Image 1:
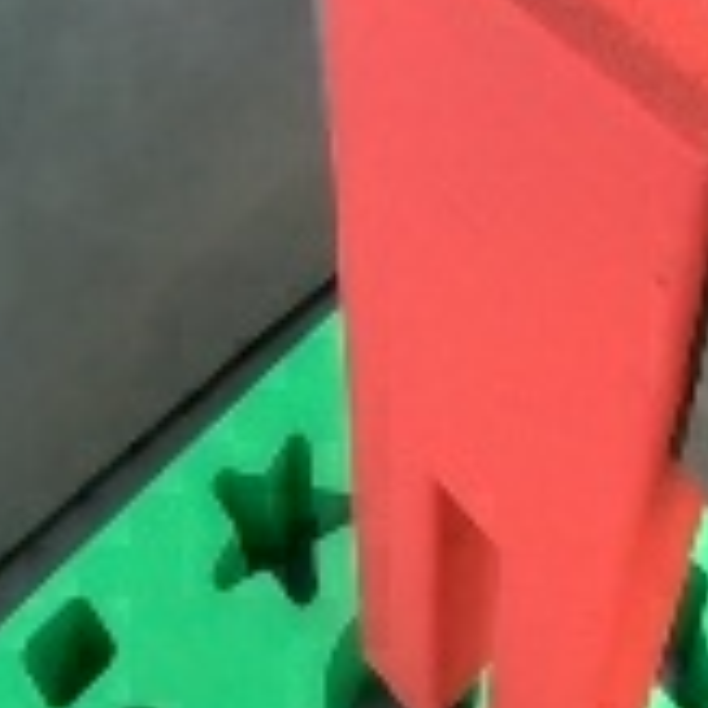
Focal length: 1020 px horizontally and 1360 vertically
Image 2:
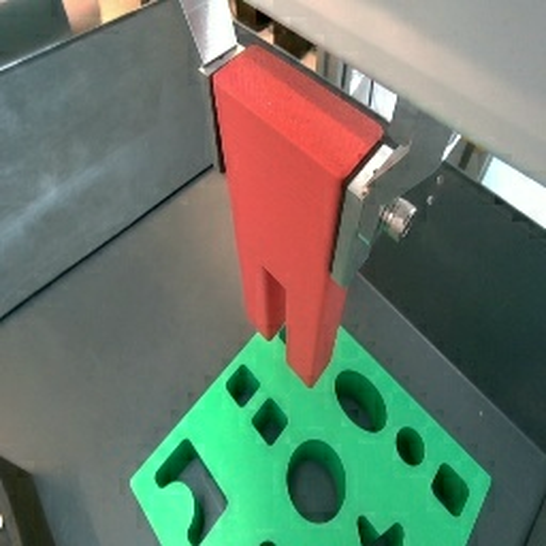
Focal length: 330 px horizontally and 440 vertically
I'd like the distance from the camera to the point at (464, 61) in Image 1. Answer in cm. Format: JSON {"value_cm": 12.9}
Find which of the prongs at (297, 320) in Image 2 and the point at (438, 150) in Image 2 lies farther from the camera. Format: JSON {"value": "prongs at (297, 320) in Image 2"}
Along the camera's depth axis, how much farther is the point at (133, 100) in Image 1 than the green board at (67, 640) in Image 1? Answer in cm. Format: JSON {"value_cm": 6.1}
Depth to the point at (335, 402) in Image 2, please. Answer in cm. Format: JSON {"value_cm": 32.7}
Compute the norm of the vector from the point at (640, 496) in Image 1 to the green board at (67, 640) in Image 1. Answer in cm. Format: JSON {"value_cm": 29.1}
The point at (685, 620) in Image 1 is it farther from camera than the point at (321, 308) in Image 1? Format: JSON {"value": false}
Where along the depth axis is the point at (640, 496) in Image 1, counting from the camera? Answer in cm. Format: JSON {"value_cm": 13.8}
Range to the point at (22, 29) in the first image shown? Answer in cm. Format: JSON {"value_cm": 42.7}
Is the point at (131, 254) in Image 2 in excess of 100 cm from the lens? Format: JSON {"value": false}
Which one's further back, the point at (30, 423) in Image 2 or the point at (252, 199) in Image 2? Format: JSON {"value": "point at (30, 423) in Image 2"}
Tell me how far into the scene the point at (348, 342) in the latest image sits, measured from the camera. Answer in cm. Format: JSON {"value_cm": 35.6}
